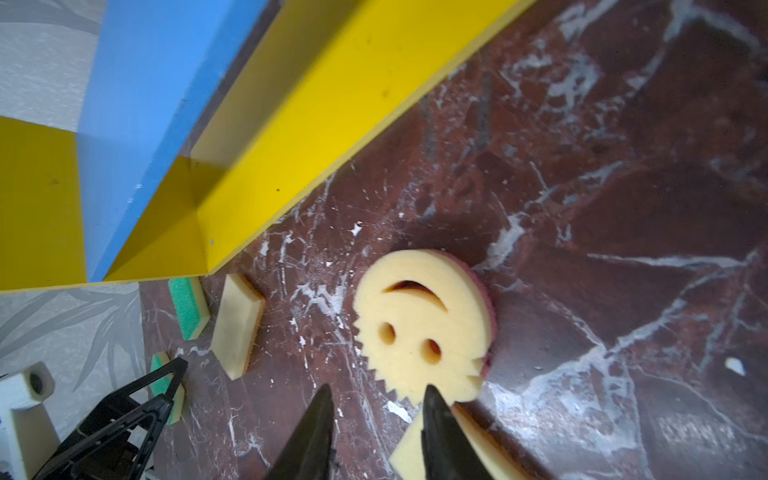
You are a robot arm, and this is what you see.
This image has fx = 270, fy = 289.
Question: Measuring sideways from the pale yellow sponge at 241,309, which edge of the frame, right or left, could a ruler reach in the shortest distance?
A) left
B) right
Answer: A

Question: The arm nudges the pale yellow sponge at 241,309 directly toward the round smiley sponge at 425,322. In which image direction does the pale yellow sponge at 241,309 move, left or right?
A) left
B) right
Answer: B

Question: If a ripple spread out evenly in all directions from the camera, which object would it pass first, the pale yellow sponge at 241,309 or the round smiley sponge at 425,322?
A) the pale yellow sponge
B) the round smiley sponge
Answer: B

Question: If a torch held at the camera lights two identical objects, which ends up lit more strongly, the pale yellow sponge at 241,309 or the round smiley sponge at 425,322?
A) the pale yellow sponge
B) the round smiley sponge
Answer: B

